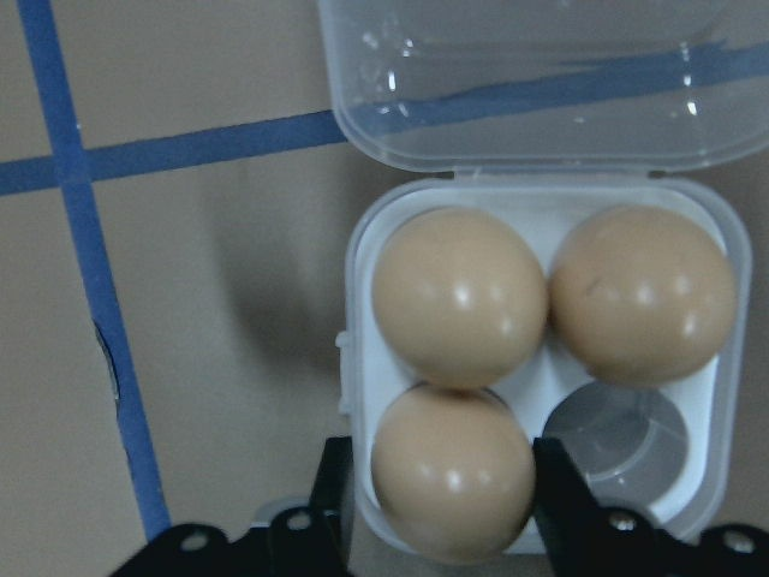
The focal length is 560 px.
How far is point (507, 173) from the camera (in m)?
0.145
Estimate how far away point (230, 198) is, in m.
0.174
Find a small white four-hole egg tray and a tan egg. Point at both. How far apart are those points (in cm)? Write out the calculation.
Small white four-hole egg tray: at (543, 207), depth ≈ 13.9 cm
Tan egg: at (452, 459), depth ≈ 12.9 cm
Difference across the image ≈ 6.5 cm
Depth difference = 13.9 - 12.9 = 1.0 cm
Straight-line distance = sqrt(difference across the image^2 + depth difference^2) = sqrt(6.5^2 + 1.0^2) = 6.6 cm
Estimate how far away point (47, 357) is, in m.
0.184
